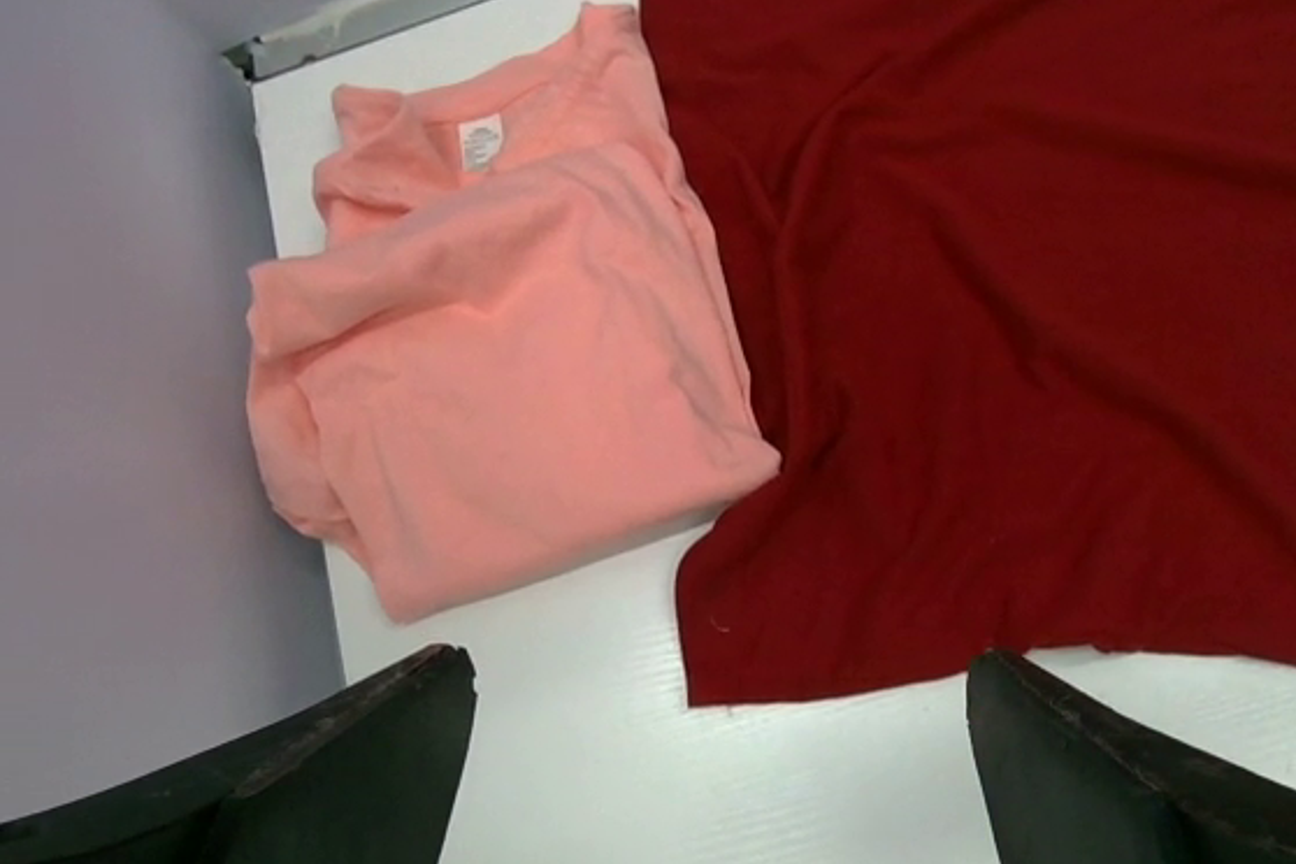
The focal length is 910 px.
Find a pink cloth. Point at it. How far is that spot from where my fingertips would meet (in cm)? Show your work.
Where the fingertips would meet: pixel (713, 656), depth ≈ 14.9 cm
Pink cloth: pixel (498, 386), depth ≈ 43.8 cm
Forward = object depth - fingertip depth = 43.8 - 14.9 = 28.9 cm
Right of the fingertips ≈ -11.6 cm
Down from the fingertips ≈ -9.8 cm
Total distance = √(forward² + right² + down²) = √(28.9² + (-11.6)² + (-9.8)²) = 32.6 cm
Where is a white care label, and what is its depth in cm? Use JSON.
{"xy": [481, 135], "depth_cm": 49.8}
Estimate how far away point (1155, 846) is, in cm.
7.9
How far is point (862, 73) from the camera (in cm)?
47.2
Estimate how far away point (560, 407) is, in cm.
43.2
